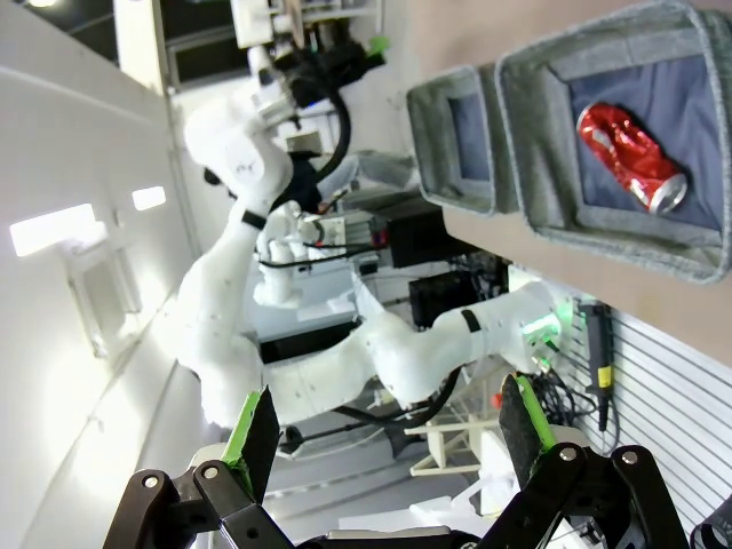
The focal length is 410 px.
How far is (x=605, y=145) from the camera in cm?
35.3

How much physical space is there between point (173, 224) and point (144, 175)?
811mm

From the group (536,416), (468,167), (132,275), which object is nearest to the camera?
(536,416)

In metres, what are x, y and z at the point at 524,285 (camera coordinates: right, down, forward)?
(0.354, 0.001, 0.889)

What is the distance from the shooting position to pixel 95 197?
278.5 cm

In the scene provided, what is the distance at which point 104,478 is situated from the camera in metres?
1.872

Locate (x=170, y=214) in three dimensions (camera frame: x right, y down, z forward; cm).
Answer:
(-236.1, -86.1, 472.5)

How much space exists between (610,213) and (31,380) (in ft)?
7.438

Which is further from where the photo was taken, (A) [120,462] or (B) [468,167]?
(A) [120,462]

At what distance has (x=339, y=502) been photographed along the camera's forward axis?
314.0 centimetres

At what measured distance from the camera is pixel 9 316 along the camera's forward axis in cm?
150.0

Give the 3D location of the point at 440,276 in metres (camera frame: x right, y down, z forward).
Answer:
(0.498, -0.057, 2.723)

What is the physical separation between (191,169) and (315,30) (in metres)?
2.564

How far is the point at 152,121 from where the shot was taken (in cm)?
464.7

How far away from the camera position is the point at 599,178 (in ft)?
1.401

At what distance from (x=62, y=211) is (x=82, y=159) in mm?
663

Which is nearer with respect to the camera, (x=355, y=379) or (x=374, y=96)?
(x=355, y=379)

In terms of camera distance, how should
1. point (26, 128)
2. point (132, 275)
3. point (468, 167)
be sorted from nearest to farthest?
1. point (468, 167)
2. point (26, 128)
3. point (132, 275)

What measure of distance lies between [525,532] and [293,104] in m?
0.612

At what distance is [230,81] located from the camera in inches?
214.71

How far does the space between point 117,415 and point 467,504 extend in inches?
90.29

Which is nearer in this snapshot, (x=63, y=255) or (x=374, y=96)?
(x=63, y=255)

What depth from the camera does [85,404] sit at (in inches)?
77.57
